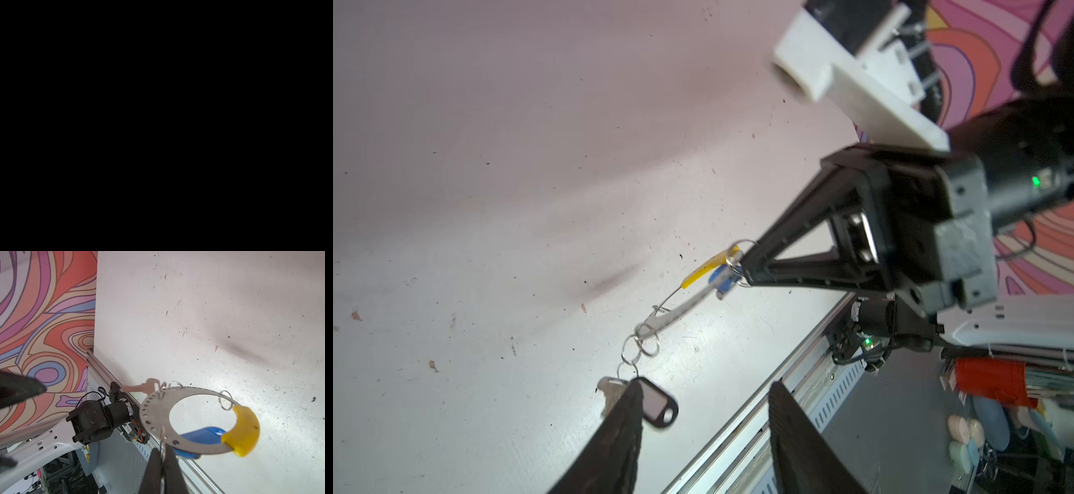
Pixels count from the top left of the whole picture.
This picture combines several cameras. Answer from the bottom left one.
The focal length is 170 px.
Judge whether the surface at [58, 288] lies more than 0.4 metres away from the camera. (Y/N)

Y

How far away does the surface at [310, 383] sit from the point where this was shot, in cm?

about 19.4 centimetres

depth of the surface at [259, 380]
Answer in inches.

about 9.1 inches

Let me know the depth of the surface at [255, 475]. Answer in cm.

about 26.1 centimetres

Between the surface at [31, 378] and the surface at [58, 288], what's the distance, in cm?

about 50.7 centimetres

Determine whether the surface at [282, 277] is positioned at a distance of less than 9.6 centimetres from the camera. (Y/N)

N

